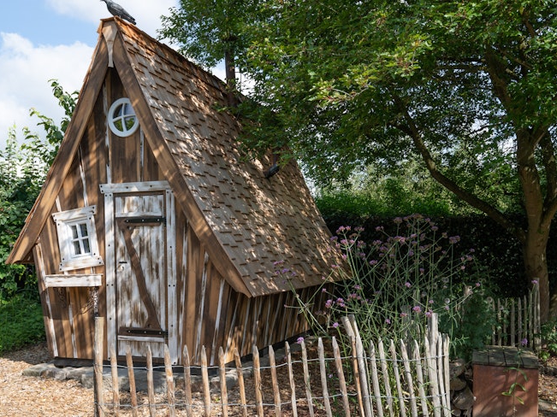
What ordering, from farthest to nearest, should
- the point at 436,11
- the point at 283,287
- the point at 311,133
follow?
the point at 311,133 → the point at 283,287 → the point at 436,11

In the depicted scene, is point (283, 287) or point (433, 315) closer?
point (433, 315)

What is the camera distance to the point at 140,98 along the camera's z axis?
23.6 feet

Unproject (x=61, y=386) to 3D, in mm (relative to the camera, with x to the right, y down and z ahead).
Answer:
(-2994, 2459, 7418)

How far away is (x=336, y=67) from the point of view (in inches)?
269

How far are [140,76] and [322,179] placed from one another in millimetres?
3552

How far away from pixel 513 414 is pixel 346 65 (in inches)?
179

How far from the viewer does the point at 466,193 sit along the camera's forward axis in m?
9.06

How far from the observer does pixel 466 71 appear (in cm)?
885

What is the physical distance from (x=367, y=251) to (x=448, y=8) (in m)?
6.10

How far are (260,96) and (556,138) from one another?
18.2ft

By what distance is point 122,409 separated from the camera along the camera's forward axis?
20.9 ft

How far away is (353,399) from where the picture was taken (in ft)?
17.6

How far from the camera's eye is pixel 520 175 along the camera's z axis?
8.33m

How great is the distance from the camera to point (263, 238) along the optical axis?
7.94m

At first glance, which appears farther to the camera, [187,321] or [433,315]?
[187,321]

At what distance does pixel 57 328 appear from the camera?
26.3ft

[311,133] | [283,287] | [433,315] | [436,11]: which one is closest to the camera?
[433,315]

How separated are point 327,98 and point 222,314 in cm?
307

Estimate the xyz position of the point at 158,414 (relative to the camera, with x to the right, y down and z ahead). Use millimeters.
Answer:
(-1360, 2339, 6094)

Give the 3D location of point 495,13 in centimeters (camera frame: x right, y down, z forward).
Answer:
(252, -227, 613)

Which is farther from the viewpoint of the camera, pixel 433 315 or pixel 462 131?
pixel 462 131

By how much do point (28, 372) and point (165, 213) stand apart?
3.23 meters
